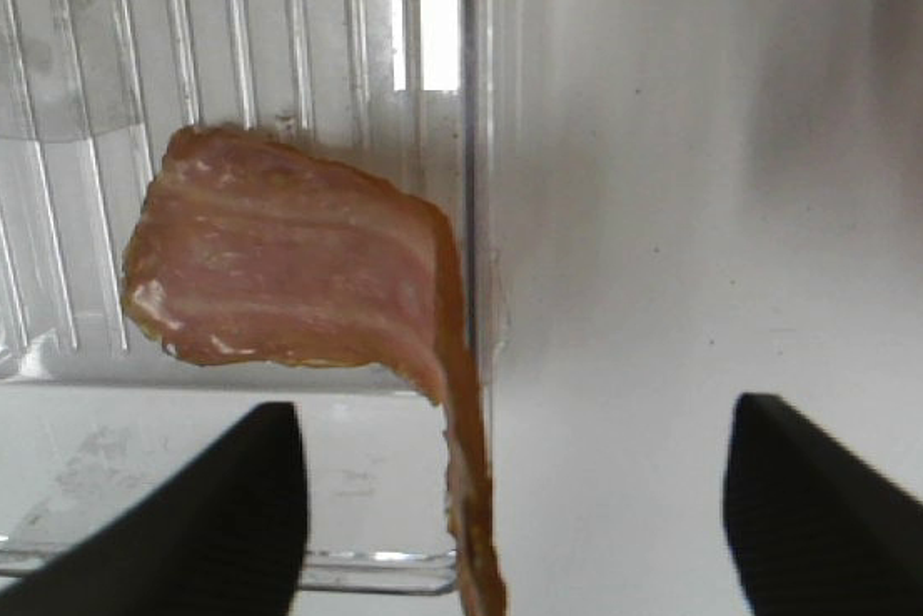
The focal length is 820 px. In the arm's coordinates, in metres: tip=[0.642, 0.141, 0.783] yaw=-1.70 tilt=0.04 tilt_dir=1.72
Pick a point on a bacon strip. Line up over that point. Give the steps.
Bacon strip: pixel (272, 252)
Where the gripper would land: (511, 457)
Gap right in the image: about -0.049 m
Gap up in the image: about 0.010 m
Image right, in the arm's axes = (cos(yaw), sin(yaw)) = (cos(-1.70), sin(-1.70)) = (-0.129, -0.992)
Image up, in the arm's axes = (-sin(yaw), cos(yaw)) = (0.992, -0.129)
Move = gap right * image right + gap up * image up = -0.049 * (-0.129, -0.992) + 0.010 * (0.992, -0.129) = (0.016, 0.047) m
Goal = tip + move = (0.642, 0.141) + (0.016, 0.047) = (0.658, 0.188) m
Length of the move = sqrt(0.016^2 + 0.047^2) = 0.050 m
Lined up already (within 0.02 m)? 0.050 >= 0.02, so no
